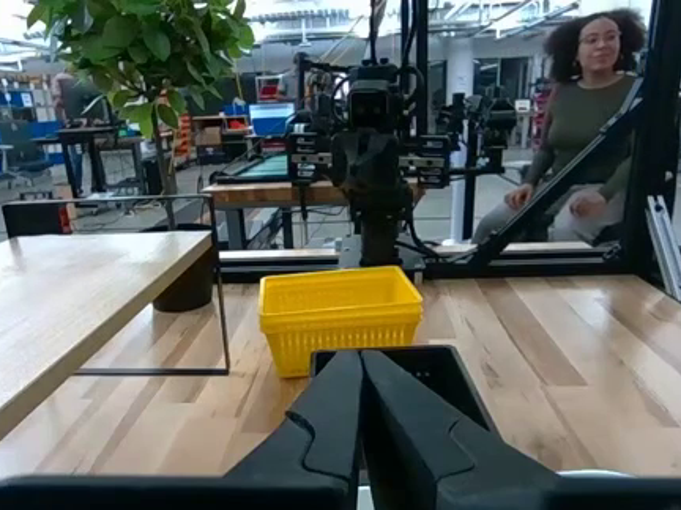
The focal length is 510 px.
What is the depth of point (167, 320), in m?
0.667
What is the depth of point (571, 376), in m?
0.475
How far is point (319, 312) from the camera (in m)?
0.474
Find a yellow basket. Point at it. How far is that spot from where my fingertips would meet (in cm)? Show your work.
Where the fingertips would meet: at (367, 377), depth ≈ 11.0 cm
Yellow basket: at (333, 296), depth ≈ 57.2 cm
Forward = object depth - fingertip depth = 57.2 - 11.0 = 46.2 cm
Right of the fingertips ≈ 0.5 cm
Down from the fingertips ≈ -0.9 cm
Distance = √(forward² + right² + down²) = √(46.2² + 0.5² + (-0.9)²) = 46.2 cm
